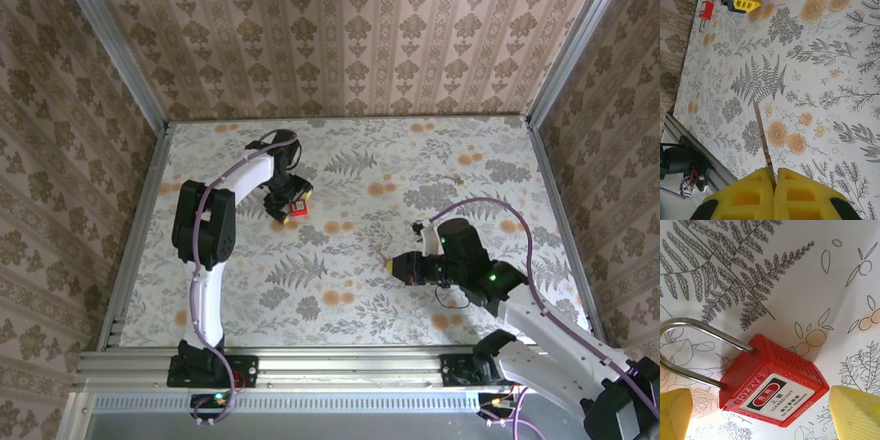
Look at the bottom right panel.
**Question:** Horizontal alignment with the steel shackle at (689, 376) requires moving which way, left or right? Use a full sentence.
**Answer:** To reach the steel shackle at (689, 376), the hand has to go left.

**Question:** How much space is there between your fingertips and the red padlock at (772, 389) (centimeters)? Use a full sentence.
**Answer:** Measured from the fingertips, the red padlock at (772, 389) is 1.1 centimeters away.

